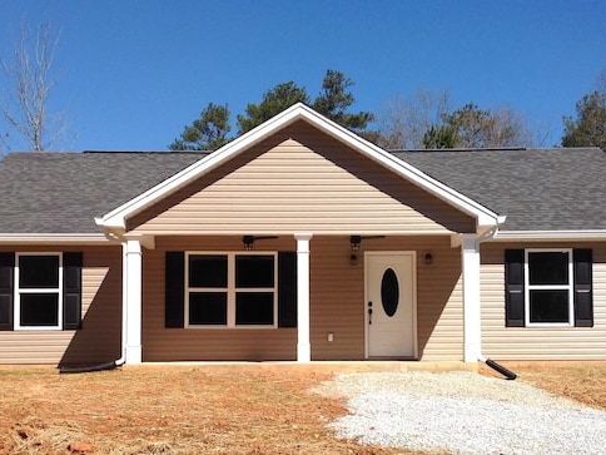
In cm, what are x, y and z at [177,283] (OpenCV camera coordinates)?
(-238, 107, 1339)

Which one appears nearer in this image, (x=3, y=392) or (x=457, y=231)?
(x=3, y=392)

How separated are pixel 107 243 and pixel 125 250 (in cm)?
161

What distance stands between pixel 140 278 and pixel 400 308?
4.98 m

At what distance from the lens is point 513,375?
10.9 m

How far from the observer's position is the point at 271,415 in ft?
26.8

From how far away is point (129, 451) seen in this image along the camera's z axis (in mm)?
6432

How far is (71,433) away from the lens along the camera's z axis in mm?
7021

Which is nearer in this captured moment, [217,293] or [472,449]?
[472,449]

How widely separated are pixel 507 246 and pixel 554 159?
4.40 metres

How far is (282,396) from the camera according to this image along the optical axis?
945 centimetres

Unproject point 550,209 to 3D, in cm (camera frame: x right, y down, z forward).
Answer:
(489, -35, 1393)

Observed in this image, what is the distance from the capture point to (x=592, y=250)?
43.8 ft

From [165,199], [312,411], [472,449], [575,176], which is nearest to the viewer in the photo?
[472,449]

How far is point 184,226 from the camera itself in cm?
1167

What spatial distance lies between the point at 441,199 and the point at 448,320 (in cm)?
288

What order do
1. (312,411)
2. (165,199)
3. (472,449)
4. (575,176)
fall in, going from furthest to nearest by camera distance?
(575,176) > (165,199) > (312,411) > (472,449)

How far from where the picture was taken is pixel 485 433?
725 cm

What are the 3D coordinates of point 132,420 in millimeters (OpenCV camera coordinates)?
(-1867, 2106, 7732)

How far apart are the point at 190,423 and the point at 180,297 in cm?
588

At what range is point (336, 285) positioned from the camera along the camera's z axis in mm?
13573

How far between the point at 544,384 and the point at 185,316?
21.4 feet

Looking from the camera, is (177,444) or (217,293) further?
(217,293)
